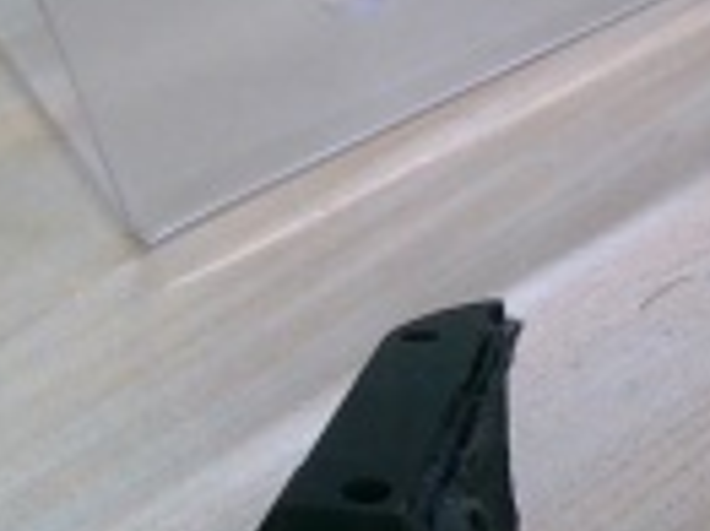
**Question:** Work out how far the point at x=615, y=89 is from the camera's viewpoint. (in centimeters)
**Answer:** 18.3 centimeters.

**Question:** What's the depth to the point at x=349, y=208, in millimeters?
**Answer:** 174 millimeters.

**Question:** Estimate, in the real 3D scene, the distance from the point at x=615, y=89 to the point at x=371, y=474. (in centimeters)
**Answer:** 11.9 centimeters.

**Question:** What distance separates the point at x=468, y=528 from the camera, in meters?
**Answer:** 0.085 meters.

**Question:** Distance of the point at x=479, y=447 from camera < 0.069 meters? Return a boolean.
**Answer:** False

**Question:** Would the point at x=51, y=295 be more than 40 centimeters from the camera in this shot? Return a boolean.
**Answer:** False

